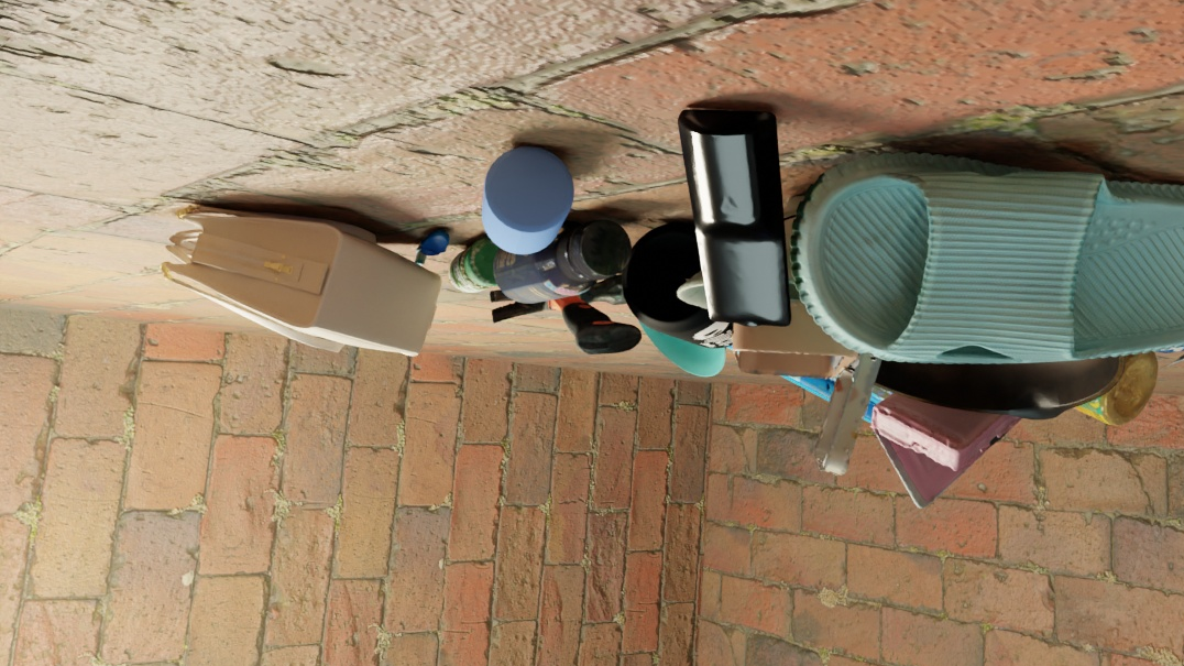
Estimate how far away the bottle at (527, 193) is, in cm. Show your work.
Edge pixels: (527, 146), (527, 254)
Real size ≈ 6.4 cm
Size in pixels = 254 - 146 = 108 px
Focal length ≈ 1010 px
Depth = focal length × real size / size in pixels = 1010 × 6.4 / 108 = 59.9 cm
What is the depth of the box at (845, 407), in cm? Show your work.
Edge pixels: (735, 324), (849, 463)
Real size ≈ 11.8 cm
Size in pixels = √((849 - 735)² + (463 - 324)²) = 180 px
Depth = focal length × real size / size in pixels = 1010 × 11.8 / 180 = 66.2 cm
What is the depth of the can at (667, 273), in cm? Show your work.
Edge pixels: (675, 221), (675, 337)
Real size ≈ 8.9 cm
Size in pixels = 337 - 221 = 116 px
Depth = focal length × real size / size in pixels = 1010 × 8.9 / 116 = 77.5 cm
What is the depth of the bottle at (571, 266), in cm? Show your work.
Edge pixels: (498, 287), (630, 242)
Real size ≈ 10.4 cm
Size in pixels = √((630 - 498)² + (287 - 242)²) = 139 px
Depth = focal length × real size / size in pixels = 1010 × 10.4 / 139 = 75.6 cm
